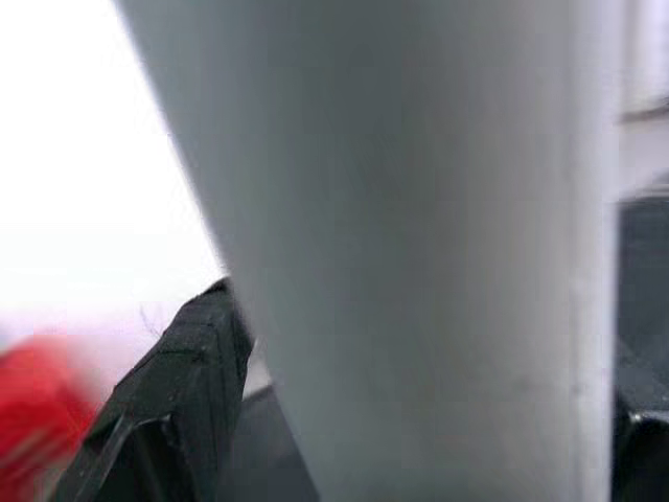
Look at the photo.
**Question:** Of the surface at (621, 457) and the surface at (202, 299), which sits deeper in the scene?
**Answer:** surface at (202, 299)

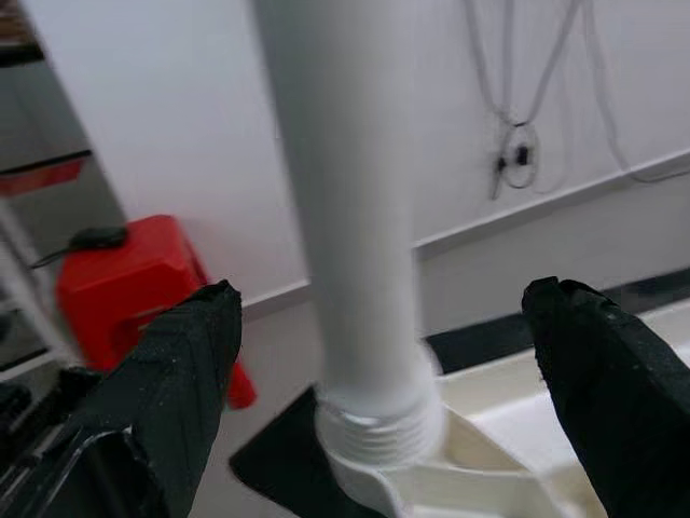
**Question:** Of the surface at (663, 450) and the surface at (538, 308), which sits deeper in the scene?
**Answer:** surface at (538, 308)

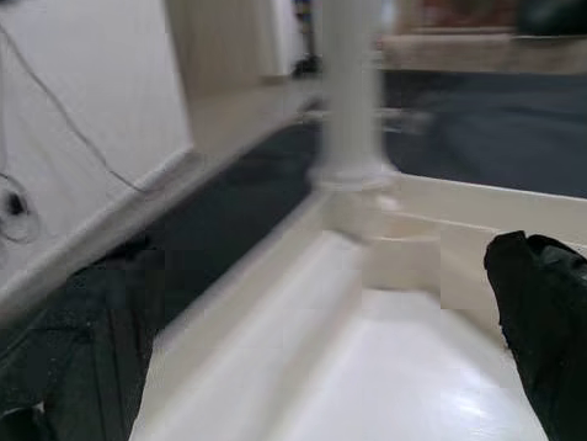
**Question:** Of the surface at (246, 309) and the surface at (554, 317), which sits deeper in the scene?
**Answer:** surface at (246, 309)

